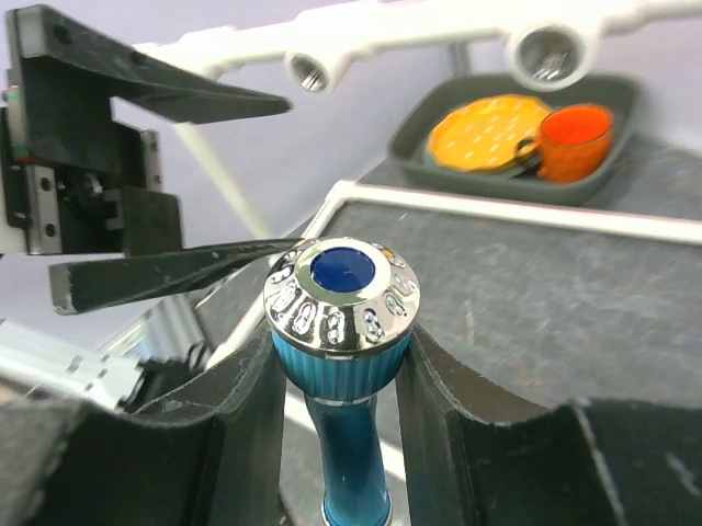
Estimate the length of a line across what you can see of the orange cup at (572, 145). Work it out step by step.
Physical span ≈ 10.1 cm
Edges: (547, 116), (595, 170)
Span in the image = √((595 − 547)² + (170 − 116)²) = 72 px
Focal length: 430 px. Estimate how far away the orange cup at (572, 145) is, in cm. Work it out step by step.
Distance = focal length × physical span ÷ span in the image = 430 × 10.1 ÷ 72 = 60.3 cm
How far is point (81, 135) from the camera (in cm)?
19.6
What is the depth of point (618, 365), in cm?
45.3
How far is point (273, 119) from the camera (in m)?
0.749
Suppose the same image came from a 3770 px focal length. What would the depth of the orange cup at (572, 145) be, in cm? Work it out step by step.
Distance = focal length × physical span ÷ span in the image = 3770 × 10.1 ÷ 72 = 528.8 cm
